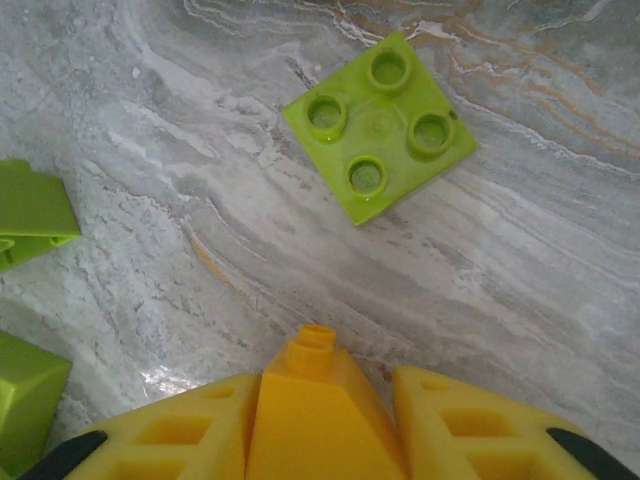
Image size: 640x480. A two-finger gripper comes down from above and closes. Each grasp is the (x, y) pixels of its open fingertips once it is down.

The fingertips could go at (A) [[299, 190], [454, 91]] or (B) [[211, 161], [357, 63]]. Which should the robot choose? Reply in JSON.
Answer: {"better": "A", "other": "finger_hits_object"}

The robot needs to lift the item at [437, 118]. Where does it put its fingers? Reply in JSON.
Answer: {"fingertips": [[285, 202], [470, 82]]}

